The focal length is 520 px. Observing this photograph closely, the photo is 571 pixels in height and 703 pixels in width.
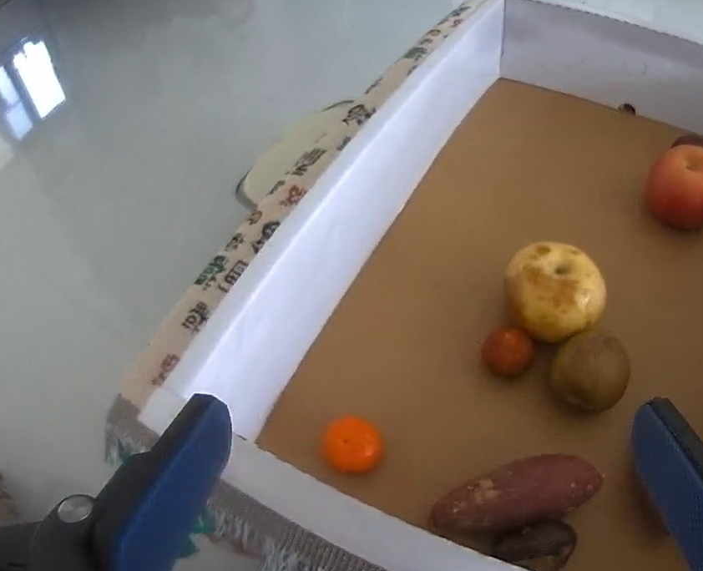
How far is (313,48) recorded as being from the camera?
1.716 m

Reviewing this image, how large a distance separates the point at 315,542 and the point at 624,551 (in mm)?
180

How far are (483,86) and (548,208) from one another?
0.166m

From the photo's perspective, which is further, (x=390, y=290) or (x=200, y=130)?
(x=200, y=130)

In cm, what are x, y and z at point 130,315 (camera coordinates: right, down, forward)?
(-52.3, 7.3, 113.9)

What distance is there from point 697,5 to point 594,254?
7.265 feet

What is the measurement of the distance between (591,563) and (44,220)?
64.03 inches

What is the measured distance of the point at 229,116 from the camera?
1538 mm

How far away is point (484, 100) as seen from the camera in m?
0.477

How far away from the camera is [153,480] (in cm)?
7.9

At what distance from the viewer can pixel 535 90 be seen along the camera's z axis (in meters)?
0.480

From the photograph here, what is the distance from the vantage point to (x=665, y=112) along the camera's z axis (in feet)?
1.371

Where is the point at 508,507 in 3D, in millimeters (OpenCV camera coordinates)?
(74, 111, 230)

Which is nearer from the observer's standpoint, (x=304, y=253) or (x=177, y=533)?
(x=177, y=533)

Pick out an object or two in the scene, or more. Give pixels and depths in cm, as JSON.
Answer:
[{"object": "white-walled cardboard box", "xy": [351, 173], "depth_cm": 30.1}, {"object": "yellow pear", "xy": [553, 290], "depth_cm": 27.5}, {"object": "mandarin", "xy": [353, 444], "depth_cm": 27.4}, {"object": "sweet potato", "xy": [516, 492], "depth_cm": 23.2}, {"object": "red apple", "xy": [685, 187], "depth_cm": 32.0}, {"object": "green-brown kiwi", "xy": [589, 371], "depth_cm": 26.2}]

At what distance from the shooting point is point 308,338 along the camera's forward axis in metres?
0.333

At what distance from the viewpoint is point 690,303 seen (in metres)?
0.312
